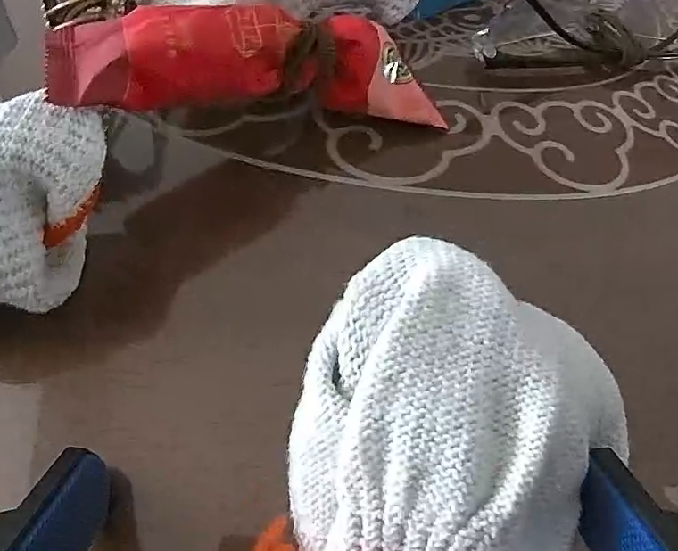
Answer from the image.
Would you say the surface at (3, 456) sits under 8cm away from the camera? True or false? False
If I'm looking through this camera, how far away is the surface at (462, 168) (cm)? 16.3cm
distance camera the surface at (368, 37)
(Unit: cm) 15.3cm
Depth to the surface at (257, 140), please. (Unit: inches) 6.6in
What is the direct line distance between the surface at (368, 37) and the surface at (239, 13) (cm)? 4.2cm
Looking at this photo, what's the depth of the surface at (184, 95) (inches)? 5.0in
